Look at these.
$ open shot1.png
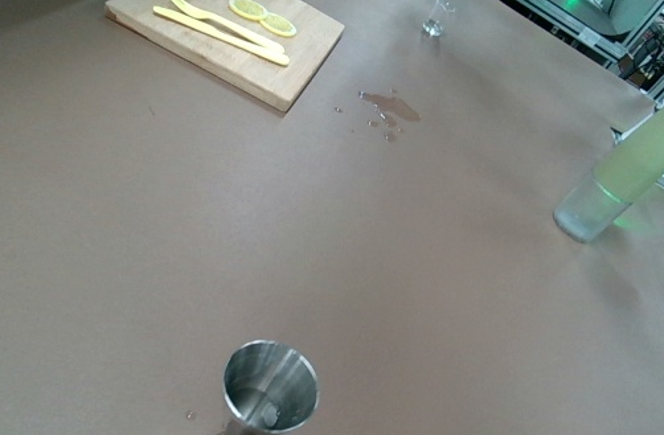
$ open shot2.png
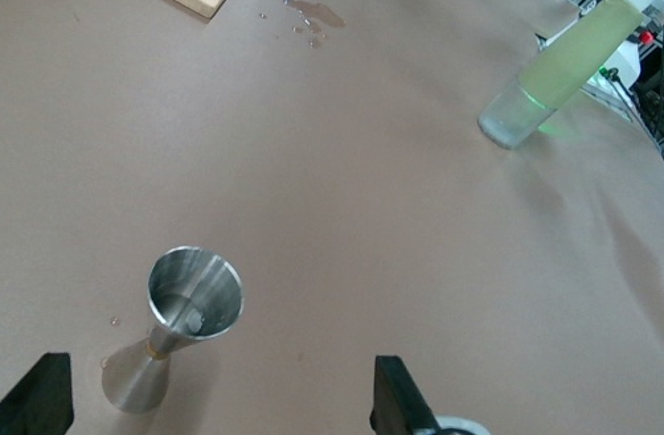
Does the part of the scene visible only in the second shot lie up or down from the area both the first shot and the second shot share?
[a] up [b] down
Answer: b
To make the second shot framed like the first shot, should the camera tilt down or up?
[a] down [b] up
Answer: b
